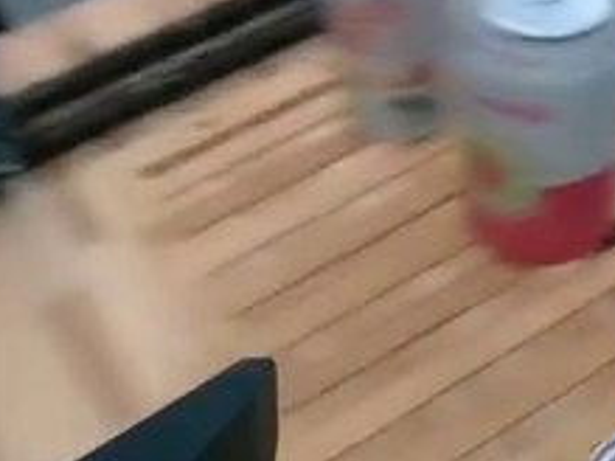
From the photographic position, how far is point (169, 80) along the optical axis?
0.748m

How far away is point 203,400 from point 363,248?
0.306 metres

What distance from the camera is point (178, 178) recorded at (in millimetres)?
447

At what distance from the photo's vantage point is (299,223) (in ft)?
1.353

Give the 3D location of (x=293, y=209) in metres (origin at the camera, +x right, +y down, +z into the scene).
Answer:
(-0.005, -0.010, 0.418)

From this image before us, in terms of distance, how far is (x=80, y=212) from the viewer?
2.256 ft

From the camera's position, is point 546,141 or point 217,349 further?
point 217,349

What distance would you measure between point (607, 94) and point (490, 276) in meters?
0.105

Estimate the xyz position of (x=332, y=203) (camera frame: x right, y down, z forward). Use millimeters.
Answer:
(13, -12, 416)

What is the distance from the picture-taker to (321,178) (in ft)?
1.412

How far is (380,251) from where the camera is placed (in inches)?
15.49

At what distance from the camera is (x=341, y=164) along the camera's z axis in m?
0.434

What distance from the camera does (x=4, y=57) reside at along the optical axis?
32.30 inches

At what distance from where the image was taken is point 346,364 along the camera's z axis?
1.181ft

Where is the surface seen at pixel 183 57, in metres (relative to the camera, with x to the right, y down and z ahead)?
(-0.099, -0.142, 0.765)

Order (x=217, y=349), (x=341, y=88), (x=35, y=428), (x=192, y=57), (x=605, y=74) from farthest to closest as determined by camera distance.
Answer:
(x=192, y=57) → (x=35, y=428) → (x=341, y=88) → (x=217, y=349) → (x=605, y=74)

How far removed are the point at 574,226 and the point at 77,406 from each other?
35.5 cm

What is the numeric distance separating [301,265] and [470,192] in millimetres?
83

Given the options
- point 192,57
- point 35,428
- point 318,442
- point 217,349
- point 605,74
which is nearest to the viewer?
point 605,74

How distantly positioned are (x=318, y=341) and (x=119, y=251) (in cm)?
31.6

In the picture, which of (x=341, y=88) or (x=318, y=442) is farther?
(x=341, y=88)
